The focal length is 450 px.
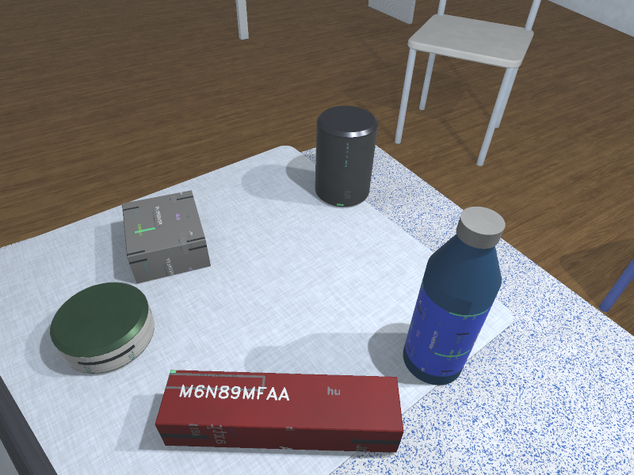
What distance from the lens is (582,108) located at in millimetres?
2389

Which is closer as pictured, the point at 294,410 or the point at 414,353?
the point at 294,410

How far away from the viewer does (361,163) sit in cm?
54.6

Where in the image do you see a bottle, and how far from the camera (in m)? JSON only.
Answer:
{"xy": [455, 298], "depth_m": 0.327}

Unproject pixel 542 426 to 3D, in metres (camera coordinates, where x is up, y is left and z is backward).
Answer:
(-0.161, -0.192, -0.383)

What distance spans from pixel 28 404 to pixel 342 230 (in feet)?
1.185

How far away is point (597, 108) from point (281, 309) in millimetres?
2586

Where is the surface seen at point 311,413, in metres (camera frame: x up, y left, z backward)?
(-0.135, 0.005, -0.343)

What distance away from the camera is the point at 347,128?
52.2cm

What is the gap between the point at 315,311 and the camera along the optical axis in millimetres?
464

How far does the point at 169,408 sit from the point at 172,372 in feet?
0.100

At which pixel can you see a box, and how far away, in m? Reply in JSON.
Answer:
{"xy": [280, 411], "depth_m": 0.344}

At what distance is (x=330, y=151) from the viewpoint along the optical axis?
535mm

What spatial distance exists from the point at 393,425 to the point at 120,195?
5.452 ft

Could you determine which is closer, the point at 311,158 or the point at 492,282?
the point at 492,282

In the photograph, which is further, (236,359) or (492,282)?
(236,359)

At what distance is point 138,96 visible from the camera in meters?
2.365

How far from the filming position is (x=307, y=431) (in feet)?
1.107

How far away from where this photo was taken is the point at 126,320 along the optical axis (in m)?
0.408

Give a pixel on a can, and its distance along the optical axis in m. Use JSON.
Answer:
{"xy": [345, 154], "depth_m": 0.532}
